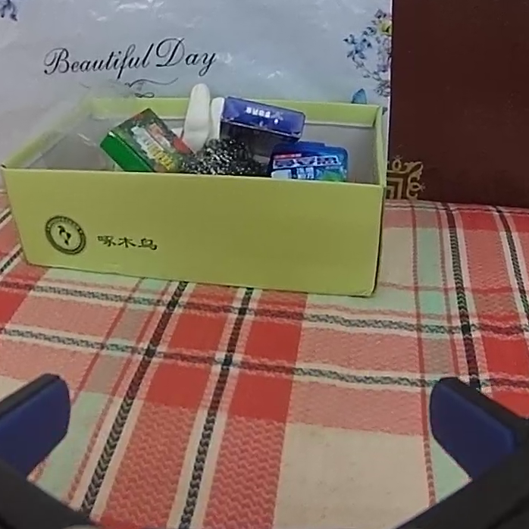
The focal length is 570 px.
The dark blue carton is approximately 5 centimetres in width.
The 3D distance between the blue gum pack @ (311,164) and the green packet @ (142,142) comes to 13 centimetres.
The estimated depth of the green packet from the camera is 42 centimetres.
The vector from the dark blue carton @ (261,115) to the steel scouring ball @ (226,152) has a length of 5 centimetres.
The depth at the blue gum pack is 38 centimetres.
